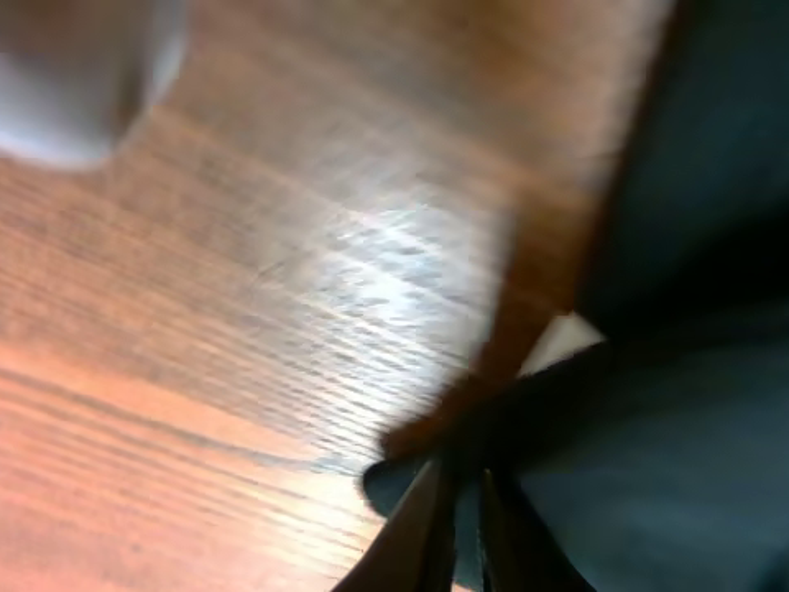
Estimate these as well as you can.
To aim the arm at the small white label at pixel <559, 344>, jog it 17 mm right and 22 mm up.
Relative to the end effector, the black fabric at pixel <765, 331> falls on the right.
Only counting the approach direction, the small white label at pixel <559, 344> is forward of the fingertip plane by 13 mm.
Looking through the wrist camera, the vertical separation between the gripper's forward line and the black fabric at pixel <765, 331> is 30 mm up.
